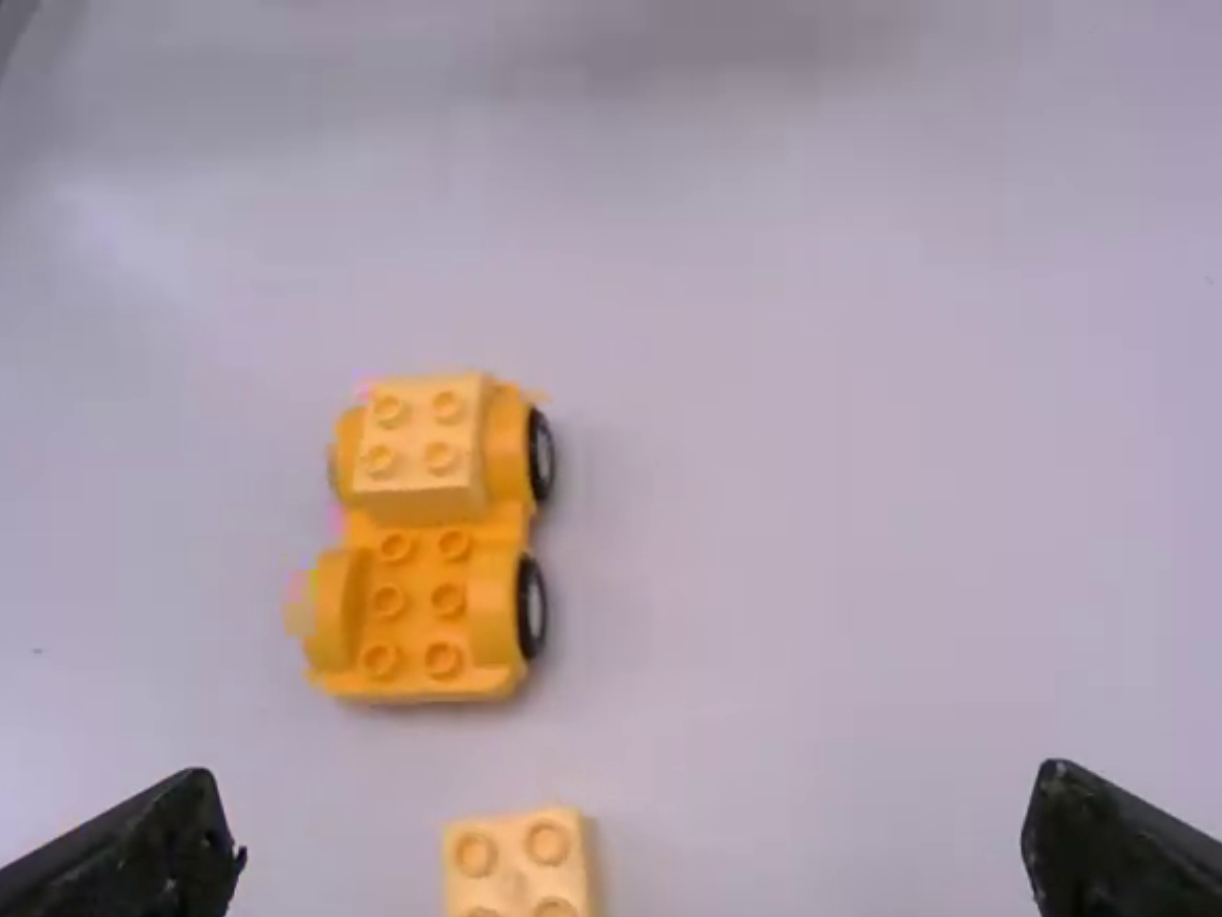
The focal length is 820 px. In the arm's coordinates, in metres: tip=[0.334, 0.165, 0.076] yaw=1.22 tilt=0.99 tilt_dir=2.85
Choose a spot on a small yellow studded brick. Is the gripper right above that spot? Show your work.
Small yellow studded brick: at (524, 899)
Going straight down, the gripper lands at: (671, 908)
Gap right in the image ≈ -0.031 m
Gap up in the image ≈ 0.000 m
Image right, in the arm's axes = (cos(yaw), sin(yaw)) = (cos(1.22), sin(1.22)) = (0.344, 0.939)
Image up, in the arm's axes = (-sin(yaw), cos(yaw)) = (-0.939, 0.344)
Move = gap right * image right + gap up * image up = -0.031 * (0.344, 0.939) + 0.000 * (-0.939, 0.344) = (-0.011, -0.029) m
Goal = tip + move = (0.334, 0.165) + (-0.011, -0.029) = (0.323, 0.136) m
Length of the move = sqrt((-0.011)^2 + (-0.029)^2) = 0.031 m
Lined up (within 0.02 m)? 0.031 >= 0.02, so no
